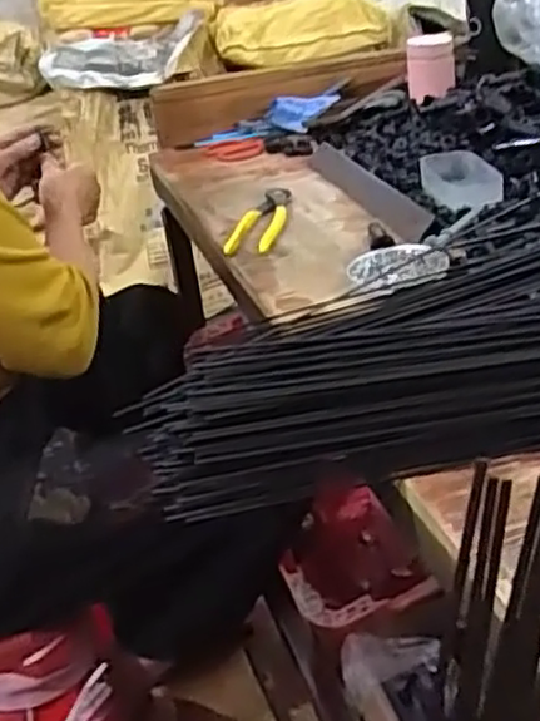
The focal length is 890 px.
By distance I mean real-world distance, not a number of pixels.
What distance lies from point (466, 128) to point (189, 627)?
62.9 centimetres

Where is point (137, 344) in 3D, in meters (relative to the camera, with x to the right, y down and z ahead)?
(-0.168, -0.022, 1.150)

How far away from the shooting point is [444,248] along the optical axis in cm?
77.8

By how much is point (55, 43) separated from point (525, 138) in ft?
4.92

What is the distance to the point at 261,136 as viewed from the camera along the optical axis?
3.938 feet

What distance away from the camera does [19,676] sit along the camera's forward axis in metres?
0.87

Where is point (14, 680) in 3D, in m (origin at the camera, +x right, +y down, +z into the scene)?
(-0.232, 0.290, 0.865)

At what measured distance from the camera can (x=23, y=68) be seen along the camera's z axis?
6.893ft

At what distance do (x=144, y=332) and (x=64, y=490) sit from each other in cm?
34.4

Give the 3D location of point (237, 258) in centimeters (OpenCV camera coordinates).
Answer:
(-3.1, -9.9, 86.6)

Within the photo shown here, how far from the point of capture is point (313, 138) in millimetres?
1127

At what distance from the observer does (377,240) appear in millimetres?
823

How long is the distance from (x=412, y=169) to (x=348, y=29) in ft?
4.15

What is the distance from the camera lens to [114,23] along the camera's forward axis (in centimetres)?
215.3

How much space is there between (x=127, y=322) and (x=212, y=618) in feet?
1.26

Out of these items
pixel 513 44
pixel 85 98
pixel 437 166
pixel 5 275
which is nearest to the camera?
pixel 5 275

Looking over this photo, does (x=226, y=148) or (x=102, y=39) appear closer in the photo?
(x=226, y=148)

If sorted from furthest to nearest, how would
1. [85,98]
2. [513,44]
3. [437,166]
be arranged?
1. [85,98]
2. [513,44]
3. [437,166]

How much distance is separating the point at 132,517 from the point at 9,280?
24.3cm

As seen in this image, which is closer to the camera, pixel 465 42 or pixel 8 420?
pixel 8 420

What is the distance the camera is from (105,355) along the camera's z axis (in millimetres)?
1158

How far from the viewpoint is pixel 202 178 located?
3.567 ft
